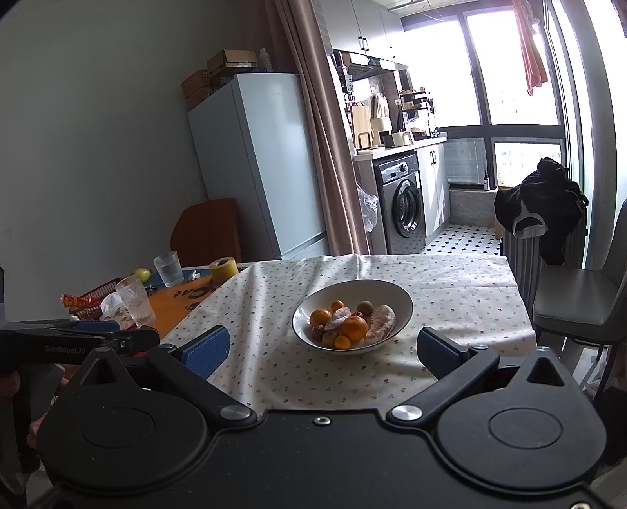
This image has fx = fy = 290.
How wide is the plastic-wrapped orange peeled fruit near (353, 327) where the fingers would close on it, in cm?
4 cm.
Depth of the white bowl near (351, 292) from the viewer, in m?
0.57 m.
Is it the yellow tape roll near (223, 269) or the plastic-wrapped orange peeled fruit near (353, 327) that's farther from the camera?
The yellow tape roll.
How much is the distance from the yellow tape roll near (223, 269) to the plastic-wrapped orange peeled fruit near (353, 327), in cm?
49 cm.
